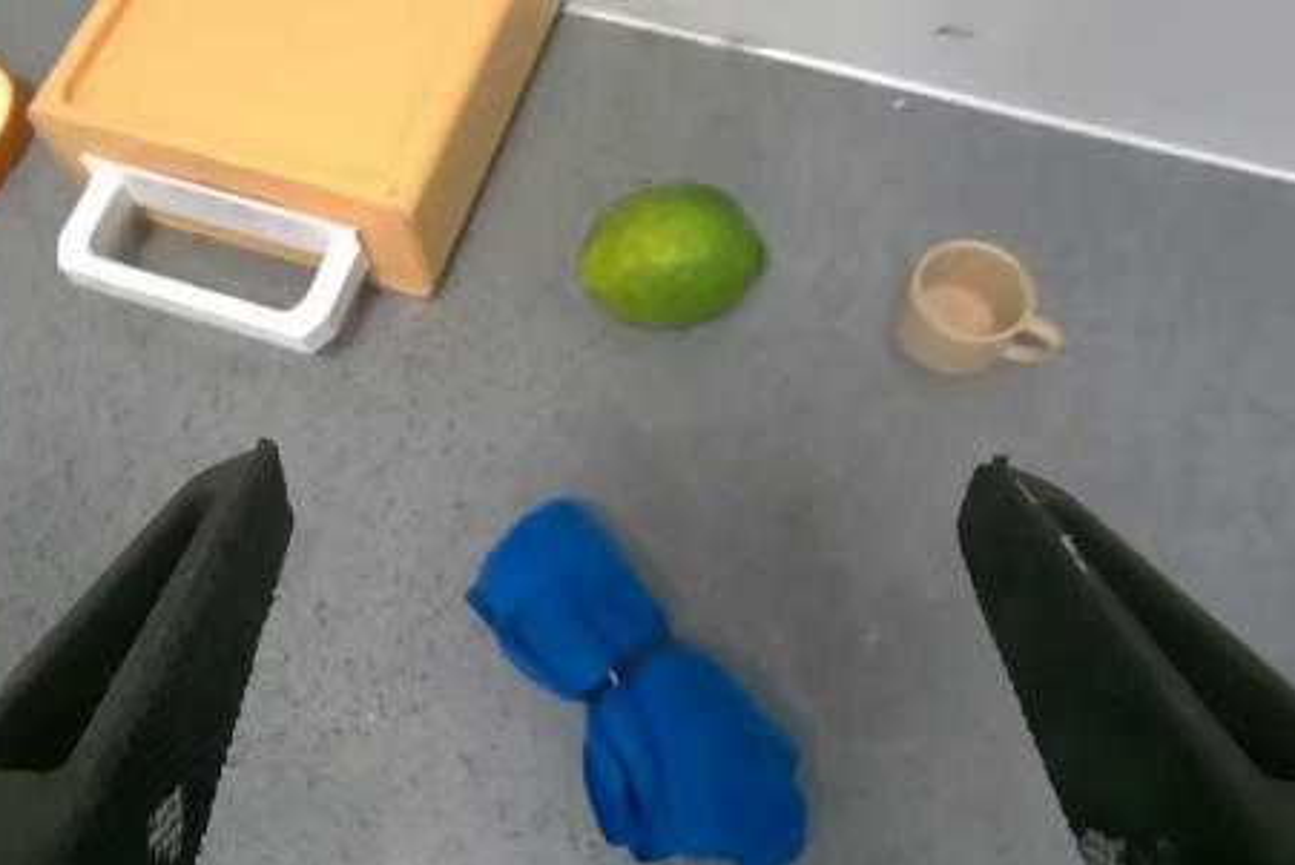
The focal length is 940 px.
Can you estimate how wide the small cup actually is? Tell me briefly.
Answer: Approximately 5.8 cm.
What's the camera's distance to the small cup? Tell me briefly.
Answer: That's 44.3 cm.
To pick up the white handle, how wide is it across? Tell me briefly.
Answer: Approximately 6.4 cm.
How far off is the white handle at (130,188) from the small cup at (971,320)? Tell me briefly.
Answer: I'd say 41.7 cm.
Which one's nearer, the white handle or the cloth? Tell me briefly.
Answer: Going with the cloth.
